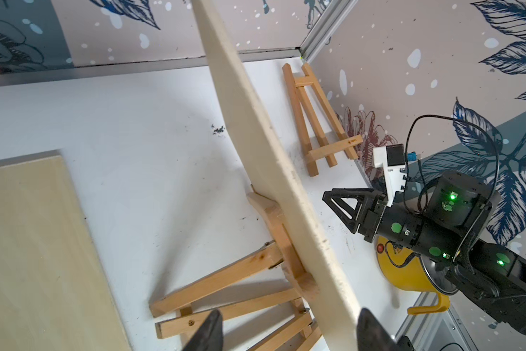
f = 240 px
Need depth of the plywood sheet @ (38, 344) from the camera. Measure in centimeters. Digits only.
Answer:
26.7
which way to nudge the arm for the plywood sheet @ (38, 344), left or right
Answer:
left
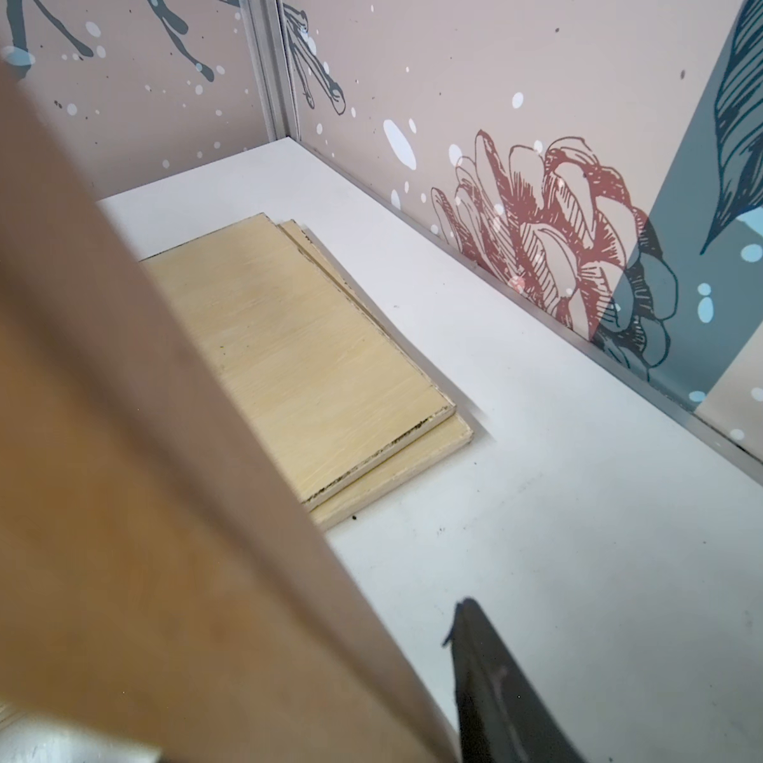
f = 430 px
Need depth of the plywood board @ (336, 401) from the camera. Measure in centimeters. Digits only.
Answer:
28.3
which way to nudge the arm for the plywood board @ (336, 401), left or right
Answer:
left
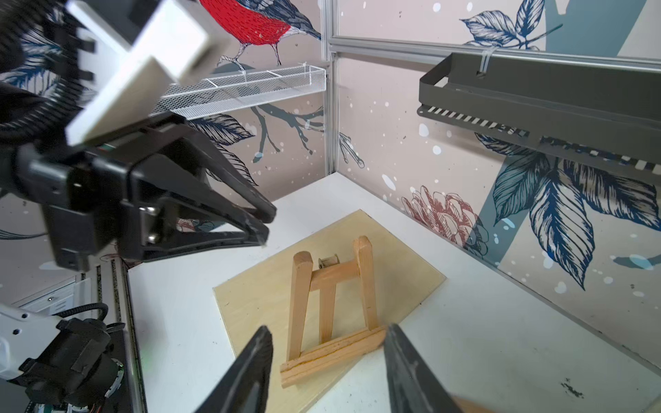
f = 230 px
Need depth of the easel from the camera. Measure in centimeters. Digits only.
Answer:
39.8
